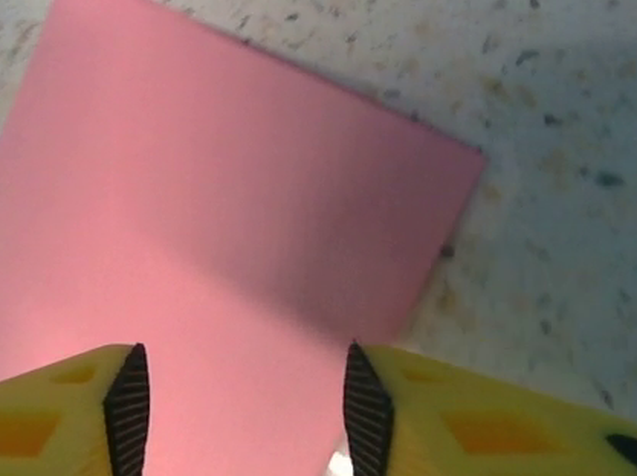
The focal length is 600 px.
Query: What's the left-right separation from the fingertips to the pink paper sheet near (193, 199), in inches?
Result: left by 0.4 inches
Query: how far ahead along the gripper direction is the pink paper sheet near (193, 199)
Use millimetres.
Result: roughly 38 millimetres
